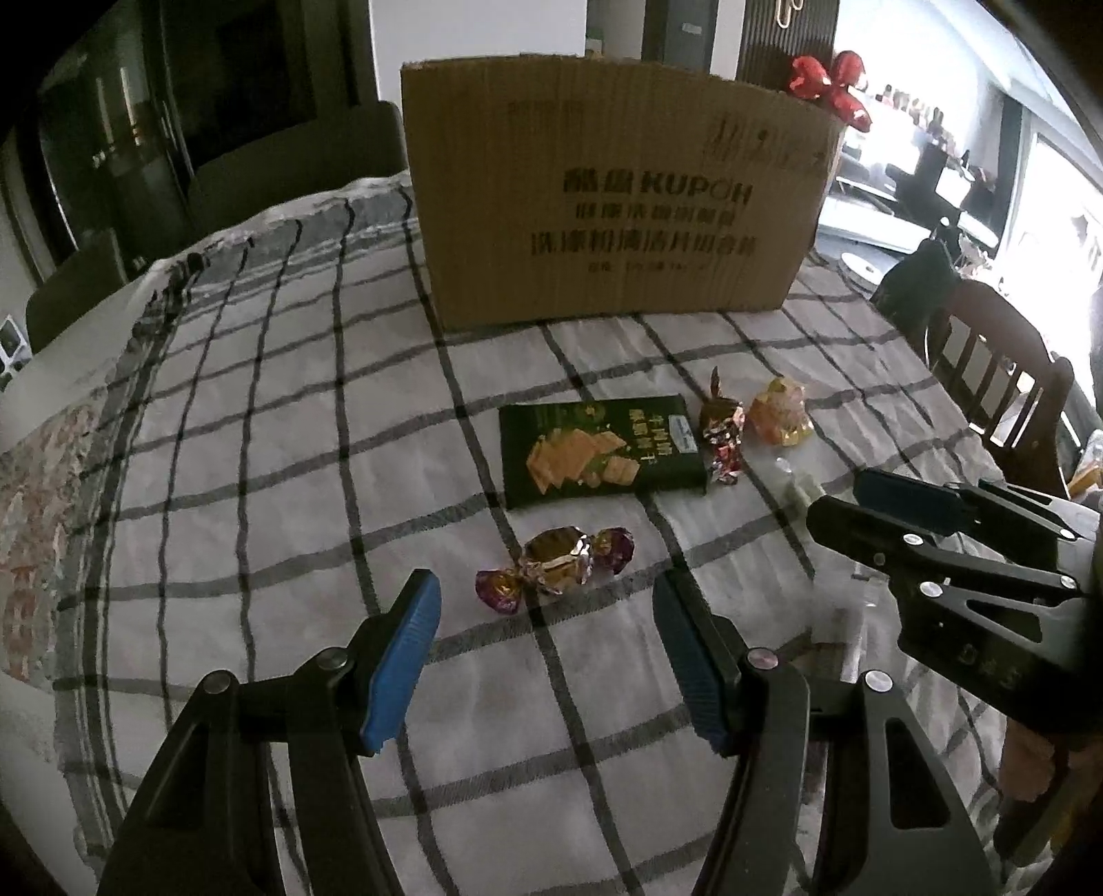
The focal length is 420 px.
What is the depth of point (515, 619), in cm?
14.5
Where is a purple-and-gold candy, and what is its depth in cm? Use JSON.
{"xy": [560, 558], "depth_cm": 14.0}
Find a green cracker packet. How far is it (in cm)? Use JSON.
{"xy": [622, 446], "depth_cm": 17.3}
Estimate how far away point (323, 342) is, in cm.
22.9
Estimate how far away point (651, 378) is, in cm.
21.1
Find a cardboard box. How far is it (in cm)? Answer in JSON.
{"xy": [572, 188], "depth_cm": 16.2}
